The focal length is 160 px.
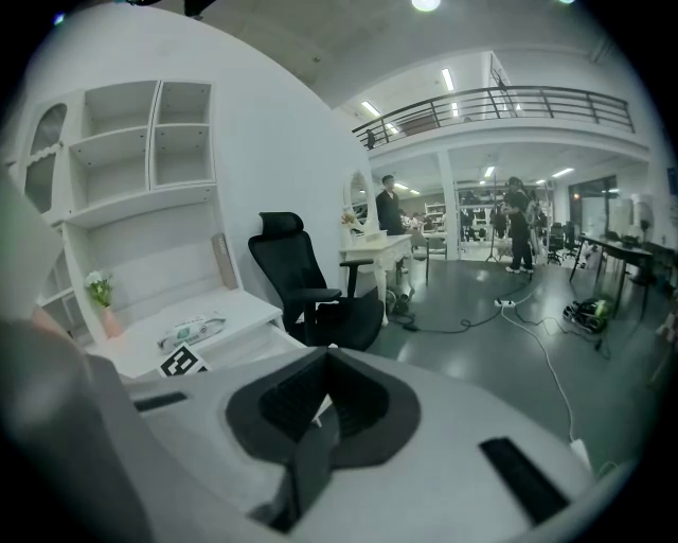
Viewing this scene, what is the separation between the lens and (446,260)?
305.7cm

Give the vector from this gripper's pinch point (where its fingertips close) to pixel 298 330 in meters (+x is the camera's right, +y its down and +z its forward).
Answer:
(-0.213, 0.300, 0.797)

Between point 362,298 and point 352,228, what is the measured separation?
2.318ft

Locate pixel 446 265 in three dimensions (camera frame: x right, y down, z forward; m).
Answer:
(2.155, -0.099, 2.744)

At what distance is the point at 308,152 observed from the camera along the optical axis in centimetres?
115.5

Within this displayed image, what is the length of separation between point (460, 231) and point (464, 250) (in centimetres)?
44.4

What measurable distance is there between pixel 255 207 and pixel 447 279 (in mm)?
2616

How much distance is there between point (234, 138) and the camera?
0.71 m

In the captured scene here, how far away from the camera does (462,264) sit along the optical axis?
263.0 centimetres

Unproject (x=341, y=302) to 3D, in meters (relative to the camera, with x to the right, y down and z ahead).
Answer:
(0.044, 0.224, 1.103)

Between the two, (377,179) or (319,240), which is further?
(377,179)

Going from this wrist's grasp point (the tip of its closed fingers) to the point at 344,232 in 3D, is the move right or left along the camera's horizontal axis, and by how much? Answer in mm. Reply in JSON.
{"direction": "right", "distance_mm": 96}

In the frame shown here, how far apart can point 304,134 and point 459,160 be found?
3.47m

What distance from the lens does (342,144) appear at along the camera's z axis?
1475mm

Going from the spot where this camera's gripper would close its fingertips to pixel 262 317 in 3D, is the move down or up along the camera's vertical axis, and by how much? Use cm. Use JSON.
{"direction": "down", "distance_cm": 8.1}

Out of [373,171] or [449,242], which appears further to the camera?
[373,171]

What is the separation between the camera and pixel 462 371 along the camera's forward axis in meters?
0.79

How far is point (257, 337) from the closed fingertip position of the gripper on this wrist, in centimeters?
46.8

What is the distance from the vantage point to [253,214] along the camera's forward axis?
888 millimetres

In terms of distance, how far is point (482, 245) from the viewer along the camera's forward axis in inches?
105.32

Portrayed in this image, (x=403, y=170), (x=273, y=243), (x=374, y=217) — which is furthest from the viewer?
(x=403, y=170)

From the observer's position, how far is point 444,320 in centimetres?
134.4

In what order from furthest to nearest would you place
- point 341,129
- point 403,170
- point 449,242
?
point 403,170 → point 449,242 → point 341,129

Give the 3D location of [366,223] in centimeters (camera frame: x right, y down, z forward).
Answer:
(36.1, -56.0, 182.5)

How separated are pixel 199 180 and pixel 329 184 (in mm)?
1097

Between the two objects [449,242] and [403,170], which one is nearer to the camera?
[449,242]

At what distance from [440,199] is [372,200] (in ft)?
7.55
